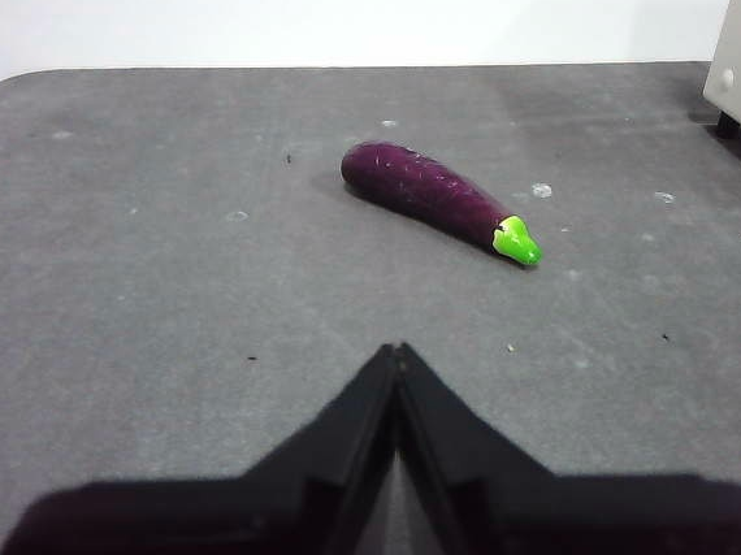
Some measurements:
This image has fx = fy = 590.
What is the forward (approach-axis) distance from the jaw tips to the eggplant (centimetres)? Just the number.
27.8
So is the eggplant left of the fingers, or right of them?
right
